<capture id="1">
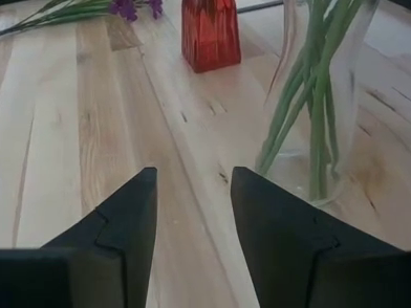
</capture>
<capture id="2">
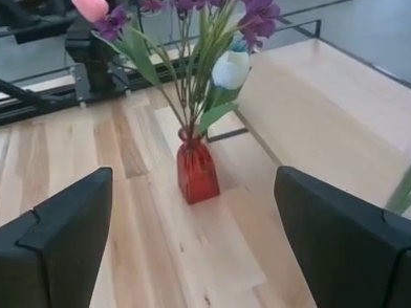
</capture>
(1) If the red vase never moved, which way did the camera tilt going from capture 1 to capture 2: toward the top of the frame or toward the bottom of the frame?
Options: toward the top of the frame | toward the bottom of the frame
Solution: toward the top of the frame
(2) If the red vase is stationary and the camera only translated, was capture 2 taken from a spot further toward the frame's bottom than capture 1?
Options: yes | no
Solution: no
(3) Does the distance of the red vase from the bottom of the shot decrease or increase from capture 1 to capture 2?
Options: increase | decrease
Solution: decrease
